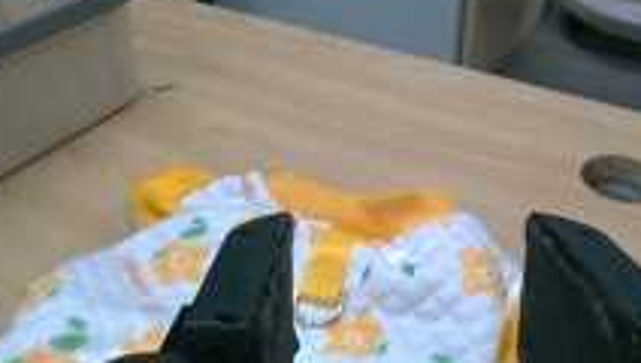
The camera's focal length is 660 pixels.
Tell me which of the surface at x=43, y=313 and the surface at x=594, y=358 sits nearer to the lens.
Options: the surface at x=594, y=358 | the surface at x=43, y=313
Answer:
the surface at x=594, y=358
Tell me which of the surface at x=22, y=134 and the surface at x=306, y=343 sits nearer to the lens.
Options: the surface at x=306, y=343 | the surface at x=22, y=134
Answer:
the surface at x=306, y=343
Tell me which of the surface at x=621, y=337 and the surface at x=464, y=28 sits nearer to the lens.
Options: the surface at x=464, y=28 | the surface at x=621, y=337
Answer:
the surface at x=621, y=337
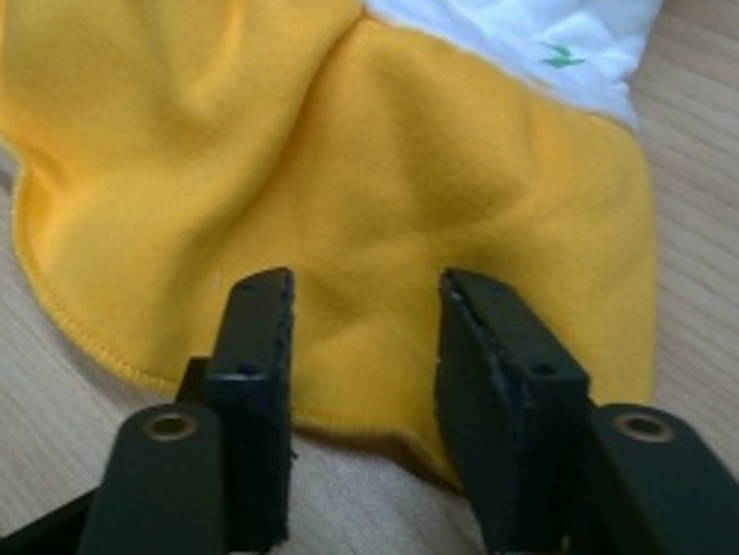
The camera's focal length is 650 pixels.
Tell me which of the surface at x=31, y=235 and the surface at x=277, y=378 sits nearer to the lens.
Options: the surface at x=31, y=235 | the surface at x=277, y=378
Answer:
the surface at x=277, y=378
Tell me which of the surface at x=295, y=247 and the surface at x=256, y=437 sits nearer to the lens.
Options: the surface at x=256, y=437 | the surface at x=295, y=247
Answer:
the surface at x=256, y=437
